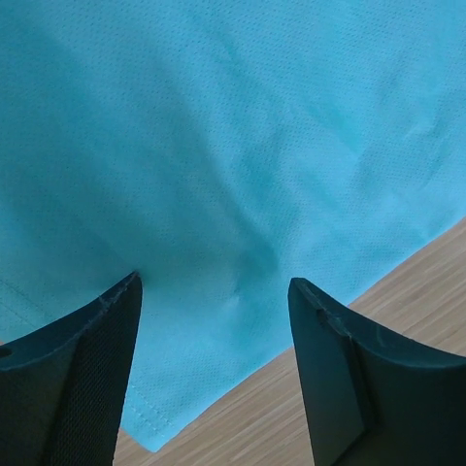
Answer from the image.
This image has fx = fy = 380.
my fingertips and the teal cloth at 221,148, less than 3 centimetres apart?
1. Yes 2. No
2. No
